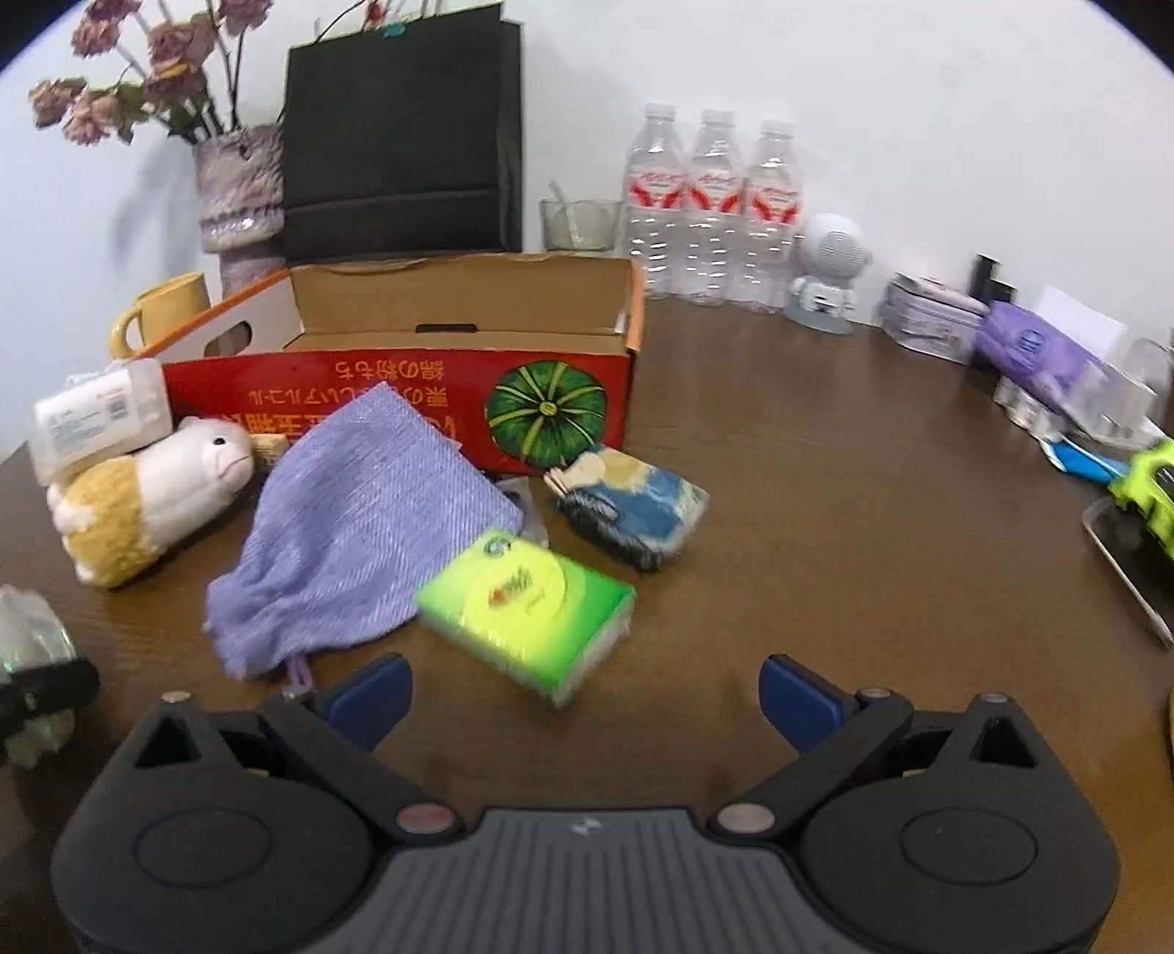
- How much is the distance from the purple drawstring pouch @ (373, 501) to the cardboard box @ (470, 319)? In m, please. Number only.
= 0.293
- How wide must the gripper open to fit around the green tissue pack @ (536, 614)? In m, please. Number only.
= 0.068
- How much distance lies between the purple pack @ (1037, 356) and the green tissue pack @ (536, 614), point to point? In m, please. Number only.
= 0.505
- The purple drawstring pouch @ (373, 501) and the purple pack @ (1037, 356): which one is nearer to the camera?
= purple drawstring pouch
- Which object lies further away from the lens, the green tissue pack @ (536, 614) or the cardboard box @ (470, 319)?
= cardboard box
